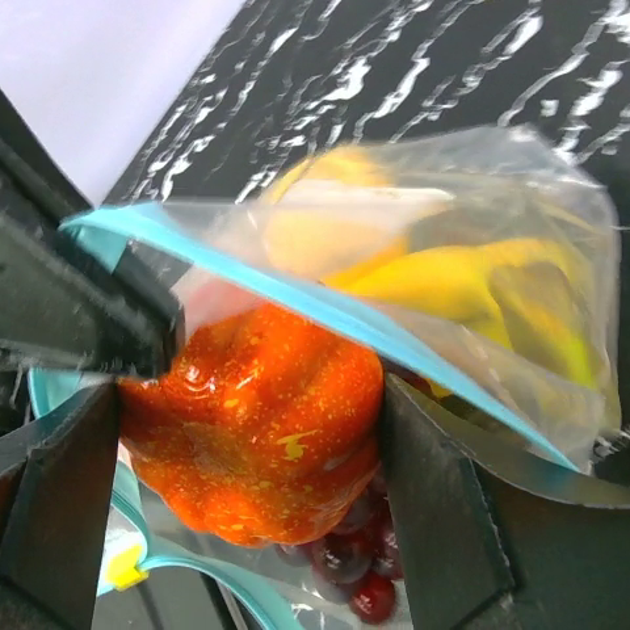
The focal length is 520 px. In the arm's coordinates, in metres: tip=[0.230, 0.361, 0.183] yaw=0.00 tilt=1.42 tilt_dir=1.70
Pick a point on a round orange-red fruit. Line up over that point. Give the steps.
Round orange-red fruit: at (259, 425)
Where the gripper would land: (251, 387)
Error right in the picture ≈ 0.018 m
Error up in the picture ≈ -0.019 m
Picture right, in the arm's axes = (cos(yaw), sin(yaw)) = (cos(0.00), sin(0.00)) = (1.000, 0.000)
Picture up, in the arm's axes = (-sin(yaw), cos(yaw)) = (0.000, 1.000)
Move = error right × picture right + error up × picture up = 0.018 × (1.000, 0.000) + (-0.019) × (0.000, 1.000) = (0.018, -0.019) m
New position = tip + move = (0.230, 0.361) + (0.018, -0.019) = (0.248, 0.342) m
Distance to move = √(0.018² + (-0.019)²) = 0.026 m
Already lined up (within 0.02 m)? 0.026 ≥ 0.02, so no
